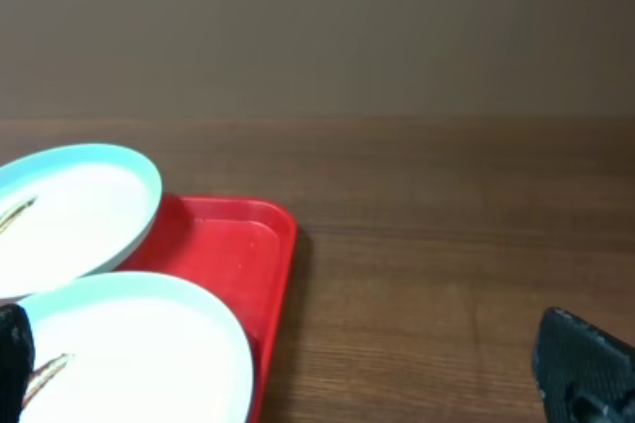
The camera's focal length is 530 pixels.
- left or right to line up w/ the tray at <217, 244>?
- Left.
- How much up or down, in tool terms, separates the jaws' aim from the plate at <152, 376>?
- 18.2 centimetres down.
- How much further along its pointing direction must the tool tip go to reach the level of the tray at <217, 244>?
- 27.2 centimetres.
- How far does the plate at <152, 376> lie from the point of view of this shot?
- 30.5 centimetres.
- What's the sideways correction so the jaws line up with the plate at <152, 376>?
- 7.7 centimetres left.
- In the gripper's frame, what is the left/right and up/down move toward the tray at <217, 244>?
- 5.4 centimetres left; 17.7 centimetres down.
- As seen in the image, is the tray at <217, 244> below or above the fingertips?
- Above.
